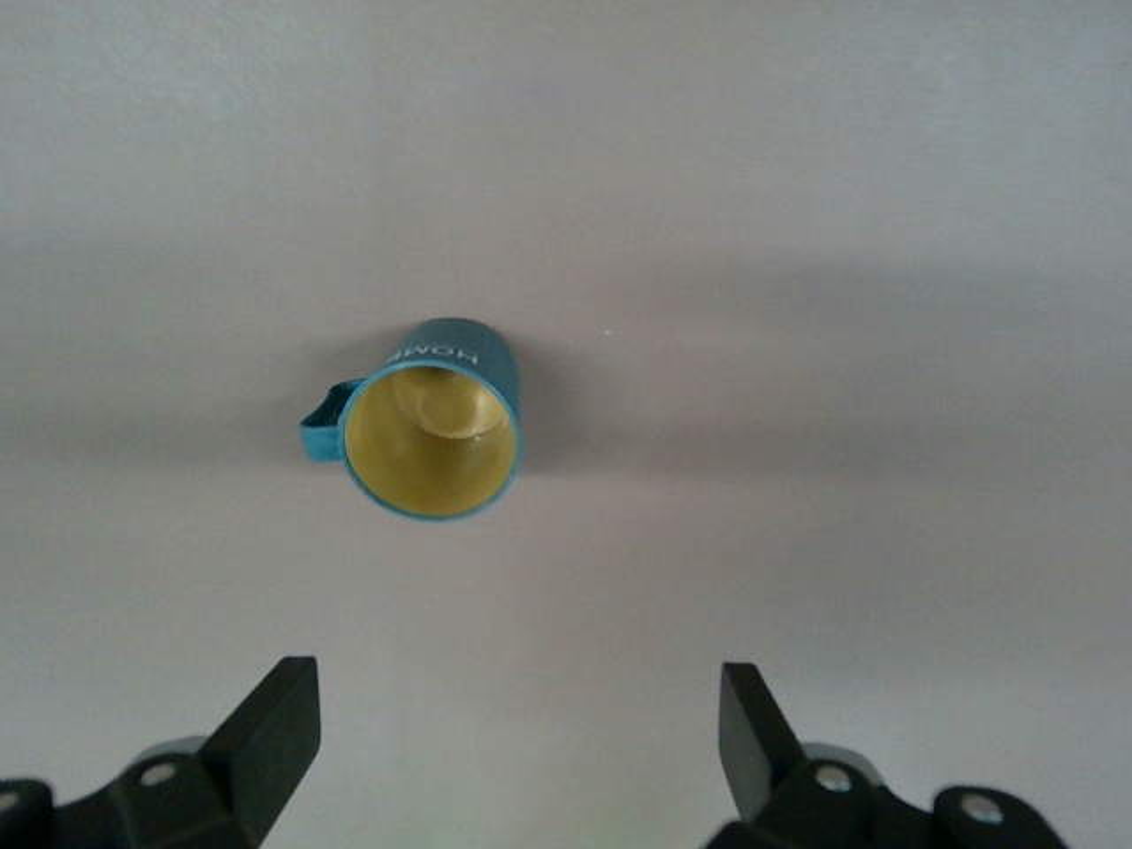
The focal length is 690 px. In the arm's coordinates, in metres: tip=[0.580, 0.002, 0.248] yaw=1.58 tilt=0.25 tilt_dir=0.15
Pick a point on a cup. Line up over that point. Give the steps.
Cup: pixel (427, 434)
Going straight down, the gripper lands at: (531, 374)
Gap right in the image ~ -0.064 m
Gap up in the image ~ -0.035 m
Image right, in the arm's axes = (cos(yaw), sin(yaw)) = (cos(1.58), sin(1.58)) = (-0.009, 1.000)
Image up, in the arm's axes = (-sin(yaw), cos(yaw)) = (-1.000, -0.009)
Move = gap right * image right + gap up * image up = -0.064 * (-0.009, 1.000) + (-0.035) * (-1.000, -0.009) = (0.036, -0.064) m
Goal = tip + move = (0.580, 0.002) + (0.036, -0.064) = (0.616, -0.062) m
Length of the move = sqrt(0.036**2 + (-0.064)**2) = 0.073 m
Already lined up (within 0.02 m)? 0.073 >= 0.02, so no
